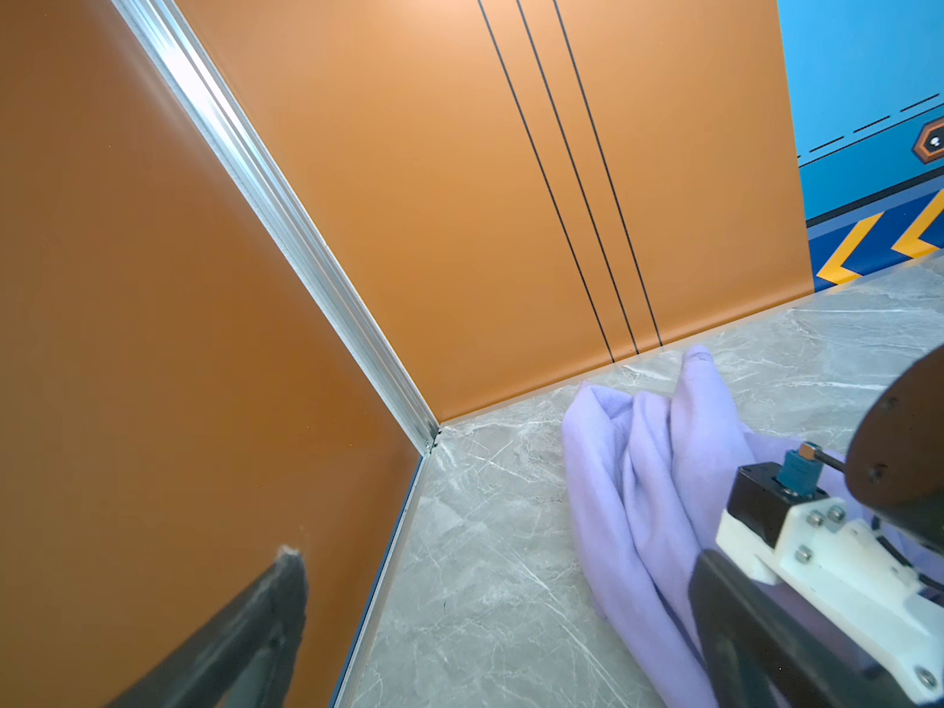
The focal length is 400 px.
Is the cloth at [654, 453] rightward of where the gripper currently is? Write 1 for yes and 0 for no.

1

How much further along its pointing direction must the tool tip go to reach the level of the cloth at [654, 453]?

18.0 cm

